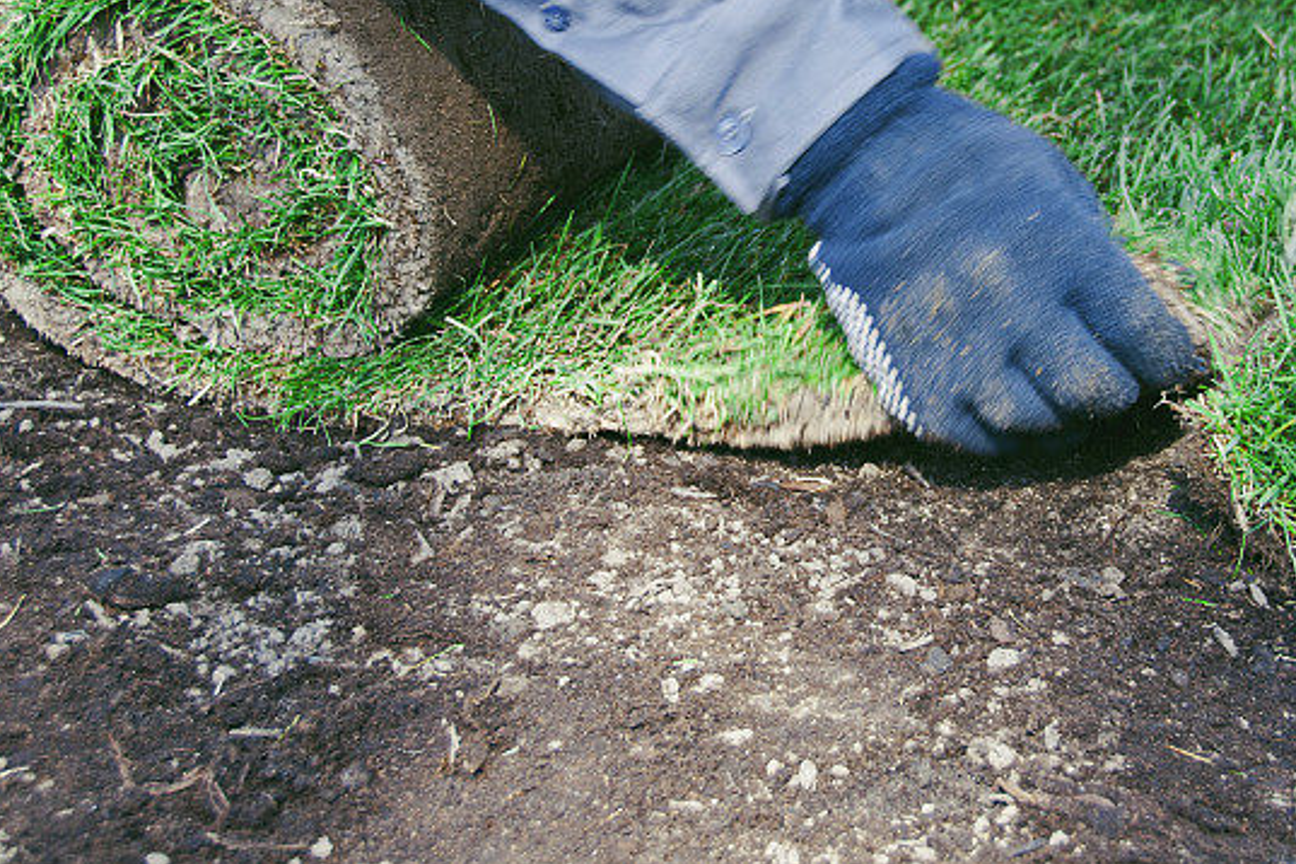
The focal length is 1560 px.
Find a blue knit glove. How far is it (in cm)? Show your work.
Pixel: (976, 273)
Opposite edges: (836, 124), (1111, 413)
Span in pixels = √((1111 - 836)² + (413 - 124)²) = 399 px
Real span ≈ 14.6 cm
Depth = focal length × real span / span in pixels = 1560 × 14.6 / 399 = 57.1 cm
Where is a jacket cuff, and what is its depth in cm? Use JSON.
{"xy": [778, 68], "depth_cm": 54.2}
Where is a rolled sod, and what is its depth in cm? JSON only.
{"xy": [387, 107], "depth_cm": 60.4}
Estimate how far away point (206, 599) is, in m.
0.557
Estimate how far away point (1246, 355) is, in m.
0.616
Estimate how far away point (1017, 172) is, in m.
0.575
